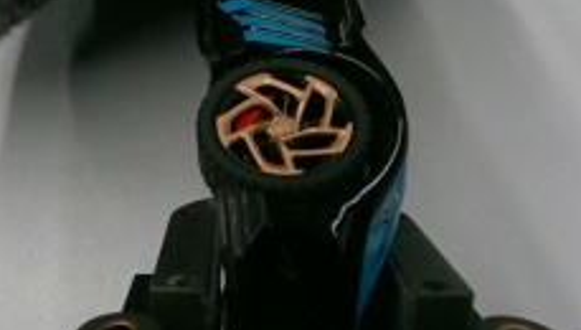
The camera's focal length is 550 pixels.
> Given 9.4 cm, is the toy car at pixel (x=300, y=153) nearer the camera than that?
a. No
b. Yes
b. Yes
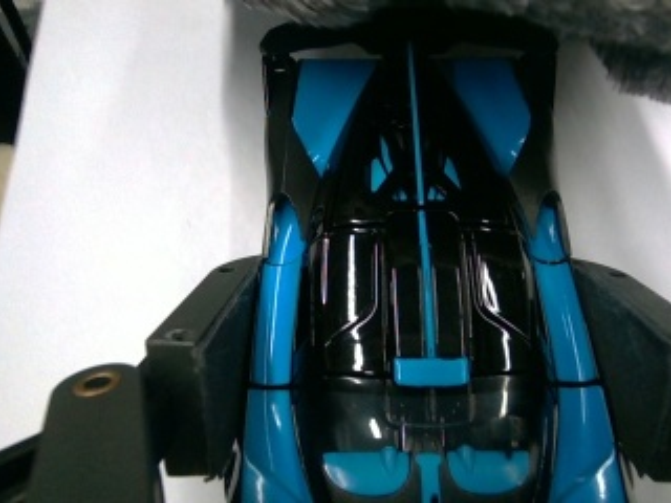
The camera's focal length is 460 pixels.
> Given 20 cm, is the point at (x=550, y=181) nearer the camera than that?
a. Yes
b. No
a. Yes
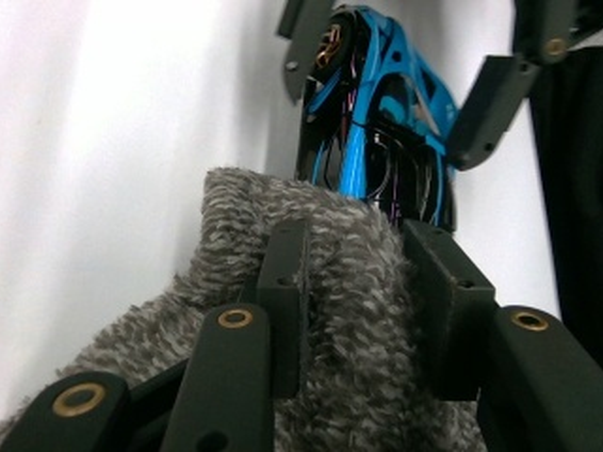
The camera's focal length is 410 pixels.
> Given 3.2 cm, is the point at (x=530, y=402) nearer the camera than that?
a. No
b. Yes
a. No
